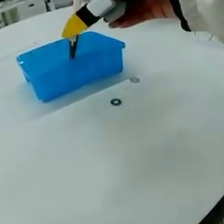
**how far away is the container seen at (56, 73) from the camera in this shot
Tell me briefly.**
Close to 26.9 cm.

**what depth is pixel (59, 135) at
Tell me briefly.**
It's 23.3 cm away.

**What distance is pixel (76, 39) from the camera at? Tell me briefly.**
Estimated at 26.6 cm.

**Please determine whether pixel (18, 164) is closer to the camera than pixel (101, 206). Reply YES or NO.**
NO

**Next, the distance between the container seen at (56, 73) and pixel (29, 8). Tell me briefly.**
Somewhere around 255.4 cm.

**Which one is more distant from the lens: pixel (11, 94) or pixel (199, 5)? Tell me briefly.**
Pixel (11, 94) sits farther back.

**How far is pixel (101, 206) to pixel (199, 5)? Tell me briefly.**
23.4 cm

**please estimate depth for pixel (29, 8)
Tell me briefly.**
Somewhere near 218.5 cm.

